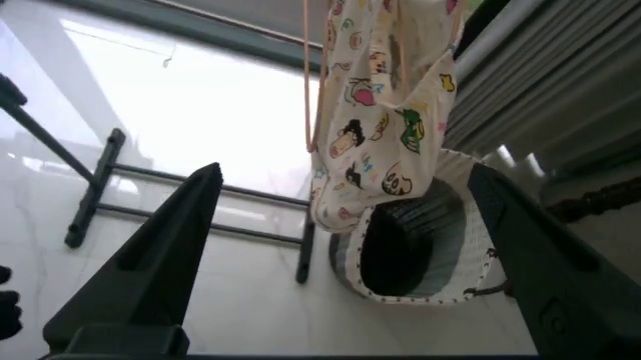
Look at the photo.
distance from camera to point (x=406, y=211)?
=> 1.3 m.
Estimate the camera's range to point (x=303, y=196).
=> 1.3 m.
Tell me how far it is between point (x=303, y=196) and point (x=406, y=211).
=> 0.4 m.
